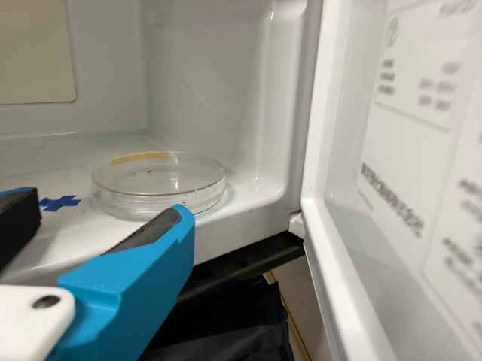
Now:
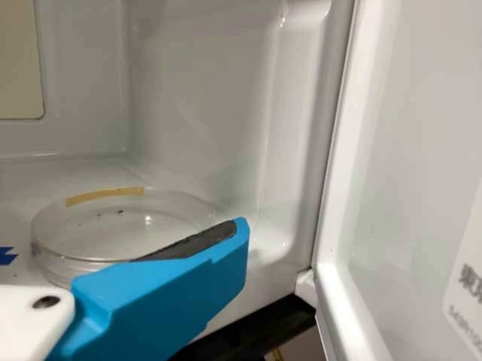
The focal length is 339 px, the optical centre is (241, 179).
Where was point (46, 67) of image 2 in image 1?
[77, 57]
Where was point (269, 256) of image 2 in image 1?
[268, 200]
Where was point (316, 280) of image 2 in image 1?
[302, 214]
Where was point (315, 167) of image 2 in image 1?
[300, 128]
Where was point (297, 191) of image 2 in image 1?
[288, 148]
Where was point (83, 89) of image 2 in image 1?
[108, 76]
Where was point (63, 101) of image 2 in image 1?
[92, 87]
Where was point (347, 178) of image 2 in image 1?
[323, 134]
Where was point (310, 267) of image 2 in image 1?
[300, 209]
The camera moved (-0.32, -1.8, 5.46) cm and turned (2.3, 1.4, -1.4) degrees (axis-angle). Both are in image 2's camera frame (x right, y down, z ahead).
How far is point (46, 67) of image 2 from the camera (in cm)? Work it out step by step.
Match in image 1: (77, 57)
Lens distortion: small
Corrected for the turn = (77, 57) rotated by (-2.3, -1.4, 1.4) degrees = (72, 67)
Shift in x = 72 − 46 = 26 px
Pixels from centre = 72 − 241 = -169 px
Depth = (focal length × move right − pixels from centre × move ahead) ÷ shift = (339 × (-0.32) − (-169) × 5.46) ÷ 26 = (-108.48 − (-922.74)) ÷ 26 = 814.26 ÷ 26 = 31.3 cm
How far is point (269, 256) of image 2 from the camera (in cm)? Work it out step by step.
Match in image 1: (268, 200)
Lens distortion: small
Corrected for the turn = (268, 200) rotated by (-2.3, -1.4, 1.4) degrees = (259, 214)
Shift in y = 214 − 256 = -42 px
Pixels from centre = 214 − 179 = 35 px
Depth = (focal length × move down − pixels from centre × move ahead) ÷ shift = (339 × (-1.8) − 35 × 5.46) ÷ (-42) = (-610.2 − 191.1) ÷ (-42) = -801.3 ÷ (-42) = 19.1 cm
